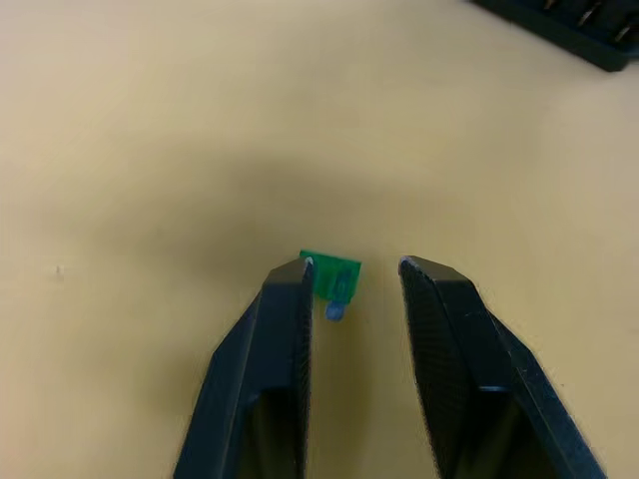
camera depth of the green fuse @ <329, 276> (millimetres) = 110
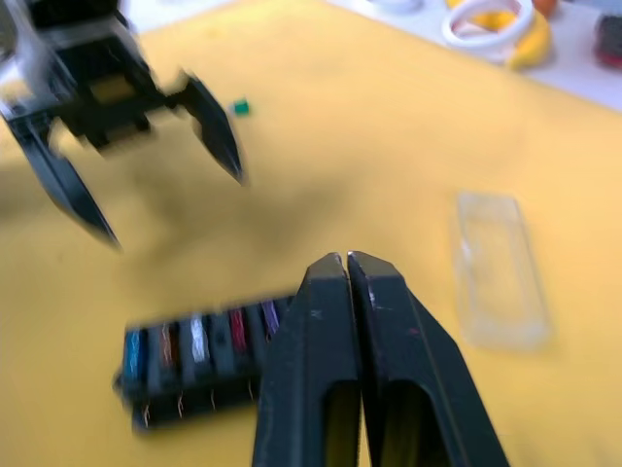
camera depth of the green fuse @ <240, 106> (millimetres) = 343
